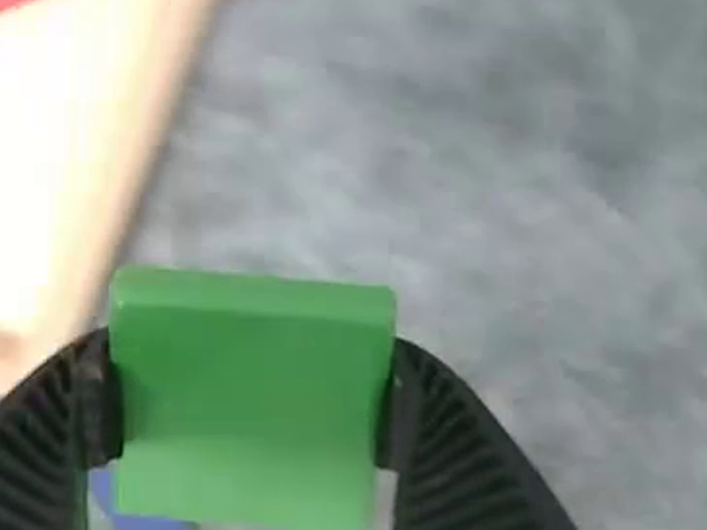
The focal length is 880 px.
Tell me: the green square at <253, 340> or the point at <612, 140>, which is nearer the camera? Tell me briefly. The green square at <253, 340>, it seems.
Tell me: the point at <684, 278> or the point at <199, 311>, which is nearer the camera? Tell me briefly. The point at <199, 311>, it seems.
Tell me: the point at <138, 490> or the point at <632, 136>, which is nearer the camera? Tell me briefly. The point at <138, 490>, it seems.
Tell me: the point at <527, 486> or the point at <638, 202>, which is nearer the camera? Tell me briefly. The point at <527, 486>, it seems.
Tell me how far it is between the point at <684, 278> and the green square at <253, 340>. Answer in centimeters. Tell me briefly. Close to 13.1 cm.
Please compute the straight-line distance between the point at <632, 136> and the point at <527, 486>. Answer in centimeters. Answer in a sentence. It comes to 11.7 cm.
